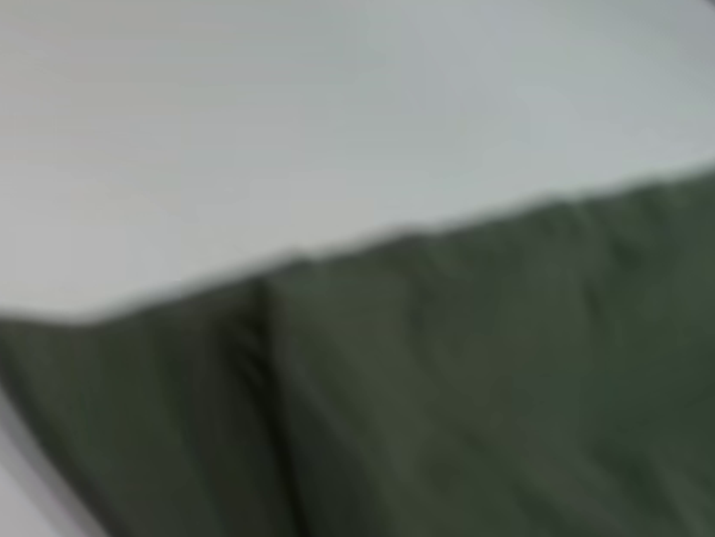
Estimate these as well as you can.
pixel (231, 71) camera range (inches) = 19
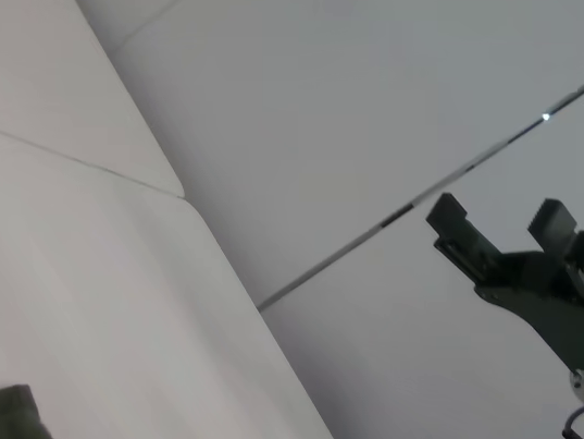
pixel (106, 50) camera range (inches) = 35
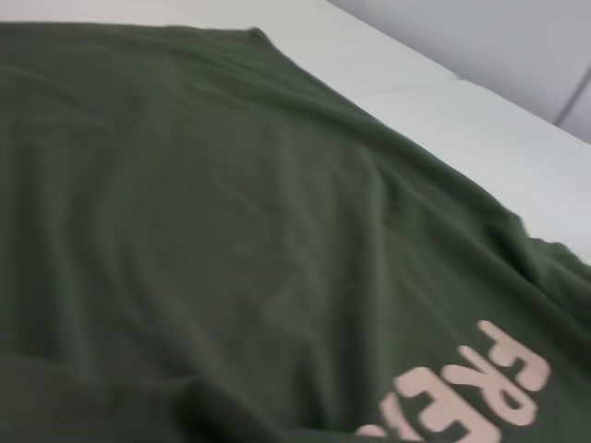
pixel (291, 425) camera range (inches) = 9
